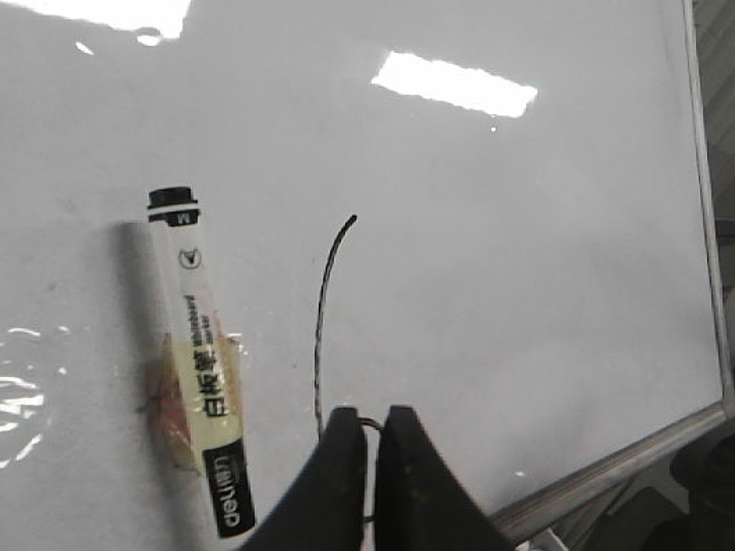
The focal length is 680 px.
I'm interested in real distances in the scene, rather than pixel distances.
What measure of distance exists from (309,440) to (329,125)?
129 millimetres

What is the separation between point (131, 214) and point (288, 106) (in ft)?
0.269

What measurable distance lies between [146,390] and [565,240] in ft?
0.939

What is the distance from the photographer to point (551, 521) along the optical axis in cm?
38.5

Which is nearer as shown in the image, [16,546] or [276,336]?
[16,546]

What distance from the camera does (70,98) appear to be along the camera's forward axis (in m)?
0.213

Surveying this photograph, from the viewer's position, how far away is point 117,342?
0.219 metres

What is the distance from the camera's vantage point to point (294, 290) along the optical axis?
27.0 centimetres

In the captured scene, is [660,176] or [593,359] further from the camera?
[660,176]

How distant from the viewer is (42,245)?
20.5 centimetres

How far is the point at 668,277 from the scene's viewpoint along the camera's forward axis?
542 mm

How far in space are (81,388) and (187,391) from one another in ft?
0.104

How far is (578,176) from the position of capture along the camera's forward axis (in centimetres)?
44.2

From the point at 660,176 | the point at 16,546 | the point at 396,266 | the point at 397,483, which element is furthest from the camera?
the point at 660,176

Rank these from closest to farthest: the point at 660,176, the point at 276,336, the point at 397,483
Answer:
the point at 397,483, the point at 276,336, the point at 660,176

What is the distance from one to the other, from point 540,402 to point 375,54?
0.705ft

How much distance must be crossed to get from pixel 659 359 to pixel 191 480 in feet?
1.312

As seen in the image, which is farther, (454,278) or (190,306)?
(454,278)

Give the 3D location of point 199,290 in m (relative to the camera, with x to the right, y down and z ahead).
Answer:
(-0.051, 0.004, 0.208)

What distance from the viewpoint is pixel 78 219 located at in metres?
0.213

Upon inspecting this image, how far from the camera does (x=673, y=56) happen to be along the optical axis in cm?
57.9

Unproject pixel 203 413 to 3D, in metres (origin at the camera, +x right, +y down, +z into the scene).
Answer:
(-0.049, 0.042, 0.210)

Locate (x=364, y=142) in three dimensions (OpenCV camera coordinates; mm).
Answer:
(-2, -59, 303)
